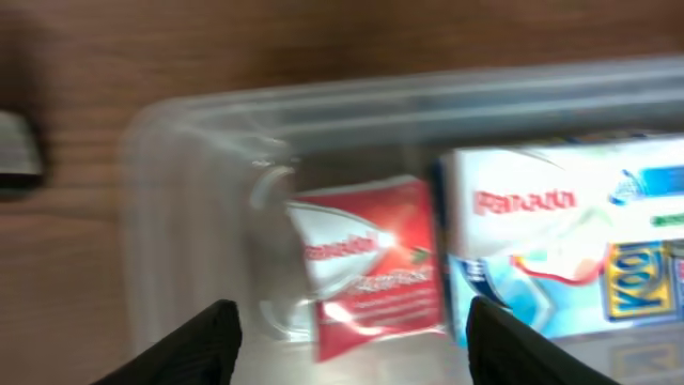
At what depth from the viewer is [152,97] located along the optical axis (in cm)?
20.2

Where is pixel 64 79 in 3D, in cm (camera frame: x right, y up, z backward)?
(-16.3, 6.6, -19.9)

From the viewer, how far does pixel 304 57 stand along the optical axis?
0.207 metres

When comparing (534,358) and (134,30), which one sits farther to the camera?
(134,30)

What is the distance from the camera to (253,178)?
0.673 ft

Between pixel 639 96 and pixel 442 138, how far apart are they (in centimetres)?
13.3

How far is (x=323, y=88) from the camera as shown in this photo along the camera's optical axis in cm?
20.8

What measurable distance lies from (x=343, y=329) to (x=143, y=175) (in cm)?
14.3

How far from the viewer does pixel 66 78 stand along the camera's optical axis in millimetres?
199

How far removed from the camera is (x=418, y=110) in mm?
211

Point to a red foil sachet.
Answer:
[368, 262]

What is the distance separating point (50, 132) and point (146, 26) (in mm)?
83

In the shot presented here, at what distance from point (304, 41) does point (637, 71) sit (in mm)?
213

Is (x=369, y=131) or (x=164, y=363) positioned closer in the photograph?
(x=164, y=363)

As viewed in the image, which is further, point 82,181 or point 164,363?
point 82,181

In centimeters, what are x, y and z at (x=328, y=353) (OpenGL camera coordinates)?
(-0.8, -7.9, -17.2)

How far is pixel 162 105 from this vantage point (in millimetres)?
202

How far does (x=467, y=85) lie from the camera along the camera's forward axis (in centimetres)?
21.3

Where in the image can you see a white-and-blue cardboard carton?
[565, 246]
